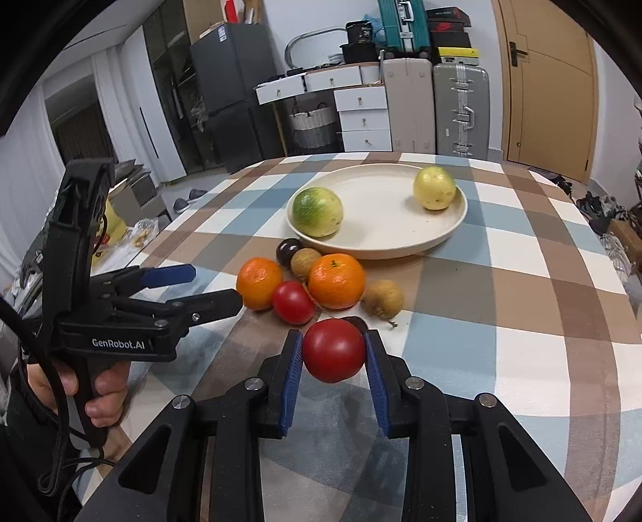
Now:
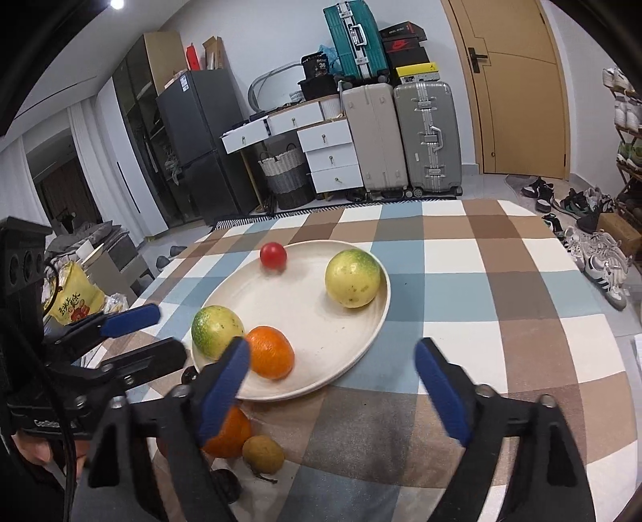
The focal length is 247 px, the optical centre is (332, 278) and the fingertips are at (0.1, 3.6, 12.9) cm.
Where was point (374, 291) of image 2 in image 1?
[451, 200]
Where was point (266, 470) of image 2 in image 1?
[392, 310]
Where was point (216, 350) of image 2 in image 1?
[324, 219]
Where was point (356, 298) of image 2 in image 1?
[441, 199]
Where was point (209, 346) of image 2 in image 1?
[319, 214]
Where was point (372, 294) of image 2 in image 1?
[449, 202]
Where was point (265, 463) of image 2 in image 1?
[392, 302]
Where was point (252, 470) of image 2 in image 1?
[377, 311]
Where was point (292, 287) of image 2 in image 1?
[378, 193]
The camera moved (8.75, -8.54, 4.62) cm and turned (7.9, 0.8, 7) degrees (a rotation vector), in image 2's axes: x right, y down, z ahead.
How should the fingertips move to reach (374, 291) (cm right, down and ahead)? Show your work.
Same point in image 1: (451, 200)
Lens distortion: too large to triangulate
Depth ~ 21.6 cm
Right of the camera = (x - centre x) * depth / focal length = (374 - 332) * 21.6 / 247 = 3.7 cm
Down from the camera = (y - centre y) * depth / focal length = (291 - 278) * 21.6 / 247 = 1.1 cm
Offset = (right, down, depth) - fingertips = (3.7, 1.1, 21.6) - (0.1, 3.6, 12.9) = (3.6, -2.5, 8.7) cm
If I closed now, would that point be between the fingertips? no
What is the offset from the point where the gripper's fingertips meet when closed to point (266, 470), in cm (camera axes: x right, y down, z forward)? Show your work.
Same point in image 1: (392, 310)
Lens distortion: too large to triangulate
Depth ~ 12.1 cm
Right of the camera ~ -4.3 cm
Down from the camera ~ 12.6 cm
Offset = (right, down, depth) - fingertips = (-4.3, 12.6, 12.1) - (0.1, 3.6, 12.9) = (-4.4, 9.0, -0.8) cm
If I closed now, would that point be between the fingertips? no
